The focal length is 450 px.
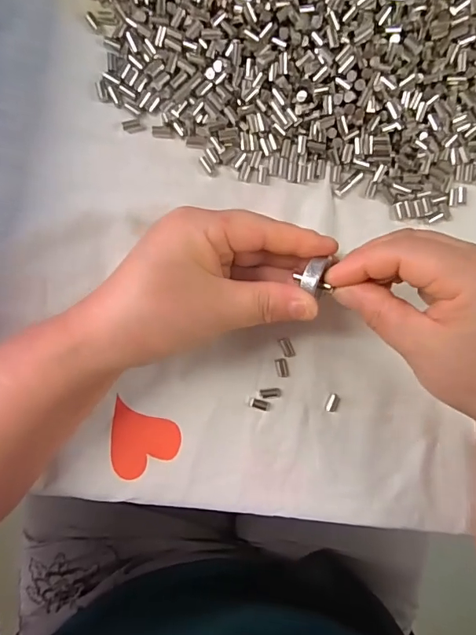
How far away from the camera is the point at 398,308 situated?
215 millimetres

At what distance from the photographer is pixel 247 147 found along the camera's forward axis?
0.275m

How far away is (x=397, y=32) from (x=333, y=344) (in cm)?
18.6

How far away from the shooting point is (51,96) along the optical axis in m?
0.263

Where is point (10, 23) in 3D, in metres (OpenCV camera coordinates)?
(-0.131, -0.169, 0.260)

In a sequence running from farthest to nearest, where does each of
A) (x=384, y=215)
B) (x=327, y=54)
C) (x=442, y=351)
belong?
(x=384, y=215)
(x=327, y=54)
(x=442, y=351)

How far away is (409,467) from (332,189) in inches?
7.24

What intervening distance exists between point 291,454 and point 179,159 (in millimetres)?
194

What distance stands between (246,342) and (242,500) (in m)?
0.099

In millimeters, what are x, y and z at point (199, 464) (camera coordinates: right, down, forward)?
(-24, 90, 278)

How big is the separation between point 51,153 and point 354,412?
24.2 cm

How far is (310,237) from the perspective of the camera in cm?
22.2

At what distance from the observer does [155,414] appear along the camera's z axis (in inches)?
10.82

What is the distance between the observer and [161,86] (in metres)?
0.267

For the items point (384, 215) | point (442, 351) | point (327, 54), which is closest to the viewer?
point (442, 351)

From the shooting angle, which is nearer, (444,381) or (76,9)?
(444,381)

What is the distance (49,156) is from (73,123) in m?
0.024

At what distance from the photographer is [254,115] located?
27.2 cm

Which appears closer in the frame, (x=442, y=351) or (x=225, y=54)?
(x=442, y=351)

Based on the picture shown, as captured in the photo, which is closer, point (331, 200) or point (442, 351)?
point (442, 351)

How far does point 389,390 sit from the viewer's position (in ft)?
0.956

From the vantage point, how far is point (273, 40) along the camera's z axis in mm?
259

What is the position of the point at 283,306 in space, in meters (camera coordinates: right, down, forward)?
(0.022, -0.006, 0.221)
